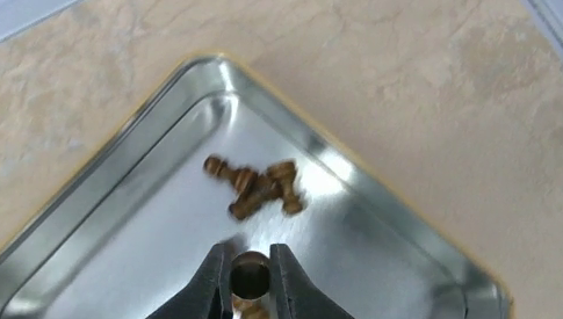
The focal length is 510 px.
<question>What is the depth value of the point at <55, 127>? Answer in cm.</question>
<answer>27.9 centimetres</answer>
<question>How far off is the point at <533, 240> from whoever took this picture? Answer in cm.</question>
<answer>26.4 centimetres</answer>
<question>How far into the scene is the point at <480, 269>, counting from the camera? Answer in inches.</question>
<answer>8.1 inches</answer>
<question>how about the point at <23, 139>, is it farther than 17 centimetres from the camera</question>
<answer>Yes</answer>
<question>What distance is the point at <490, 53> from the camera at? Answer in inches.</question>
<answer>11.5 inches</answer>
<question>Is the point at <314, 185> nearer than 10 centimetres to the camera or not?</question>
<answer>No</answer>
